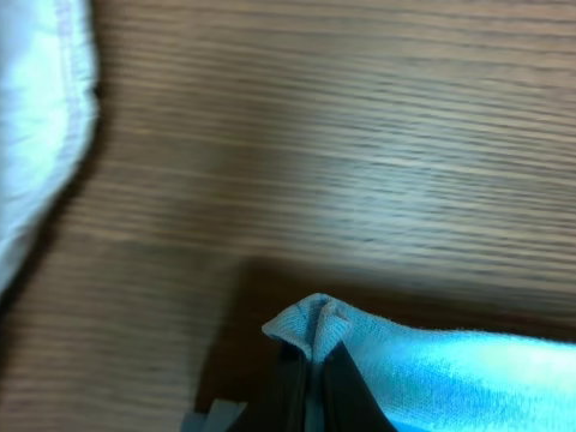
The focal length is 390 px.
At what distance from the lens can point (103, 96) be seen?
15.2 cm

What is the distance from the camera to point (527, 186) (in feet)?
0.49

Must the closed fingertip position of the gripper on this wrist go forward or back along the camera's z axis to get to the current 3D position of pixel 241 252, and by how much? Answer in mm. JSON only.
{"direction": "forward", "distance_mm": 60}

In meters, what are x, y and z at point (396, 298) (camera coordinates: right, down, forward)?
(0.044, 0.033, 0.155)

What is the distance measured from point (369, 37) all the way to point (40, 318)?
0.17m

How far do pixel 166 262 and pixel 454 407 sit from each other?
4.86 inches

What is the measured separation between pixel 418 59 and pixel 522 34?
4.3cm

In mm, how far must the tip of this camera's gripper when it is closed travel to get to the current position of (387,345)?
55

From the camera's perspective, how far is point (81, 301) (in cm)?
15.8

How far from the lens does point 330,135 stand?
15.1 centimetres

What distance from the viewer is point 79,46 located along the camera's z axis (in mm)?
124

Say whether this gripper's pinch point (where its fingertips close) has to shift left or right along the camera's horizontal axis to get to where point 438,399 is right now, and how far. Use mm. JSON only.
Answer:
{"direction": "right", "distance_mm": 50}

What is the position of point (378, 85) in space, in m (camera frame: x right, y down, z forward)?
(0.035, -0.051, 0.149)

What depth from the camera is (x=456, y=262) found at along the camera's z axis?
0.503ft

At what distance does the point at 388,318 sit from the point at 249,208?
71mm

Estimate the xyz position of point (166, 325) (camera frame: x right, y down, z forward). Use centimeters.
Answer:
(-4.8, 4.4, 15.8)

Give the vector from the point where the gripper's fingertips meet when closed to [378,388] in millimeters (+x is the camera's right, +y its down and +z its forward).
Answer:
(27, 29, 44)

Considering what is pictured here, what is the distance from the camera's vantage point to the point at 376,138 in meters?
0.15

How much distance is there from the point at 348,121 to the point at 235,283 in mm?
77

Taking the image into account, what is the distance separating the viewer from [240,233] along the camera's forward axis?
155 mm

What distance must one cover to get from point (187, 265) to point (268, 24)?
0.10m

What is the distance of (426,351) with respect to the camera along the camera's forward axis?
0.453 feet
